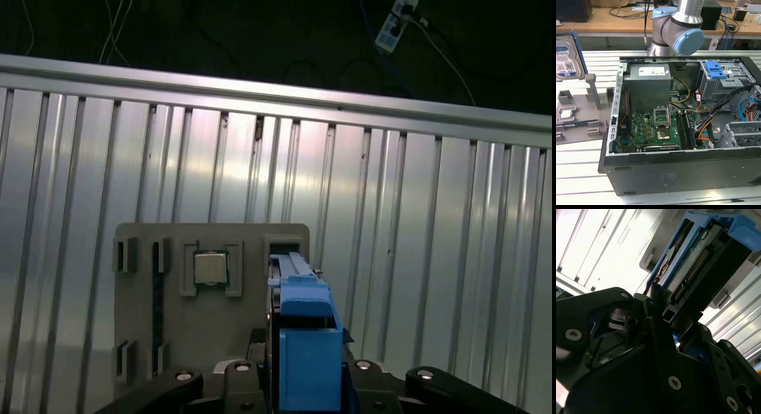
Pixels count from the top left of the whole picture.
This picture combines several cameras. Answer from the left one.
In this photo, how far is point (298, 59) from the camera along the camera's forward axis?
4.024ft

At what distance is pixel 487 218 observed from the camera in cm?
37.8

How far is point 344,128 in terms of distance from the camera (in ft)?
1.244

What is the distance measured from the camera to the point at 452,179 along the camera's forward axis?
378mm

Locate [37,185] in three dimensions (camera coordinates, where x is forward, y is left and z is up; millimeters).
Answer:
(375, 263, 29)

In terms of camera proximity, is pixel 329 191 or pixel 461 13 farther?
pixel 461 13

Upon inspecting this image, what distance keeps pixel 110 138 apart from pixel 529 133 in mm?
471

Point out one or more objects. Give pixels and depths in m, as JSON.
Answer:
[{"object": "fixture", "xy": [216, 250], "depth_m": 0.355}]

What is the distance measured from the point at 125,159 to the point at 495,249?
423 mm

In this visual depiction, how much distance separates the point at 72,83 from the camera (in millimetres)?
377

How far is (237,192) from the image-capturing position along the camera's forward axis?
376 mm

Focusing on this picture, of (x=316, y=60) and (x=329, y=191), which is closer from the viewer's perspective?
(x=329, y=191)

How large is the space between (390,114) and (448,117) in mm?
62

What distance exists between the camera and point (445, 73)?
123.5 cm

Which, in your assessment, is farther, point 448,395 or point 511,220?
point 511,220

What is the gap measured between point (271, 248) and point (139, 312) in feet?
0.525

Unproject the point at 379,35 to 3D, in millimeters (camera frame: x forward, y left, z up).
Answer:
(1227, -378, 638)

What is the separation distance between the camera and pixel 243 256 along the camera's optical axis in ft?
1.195
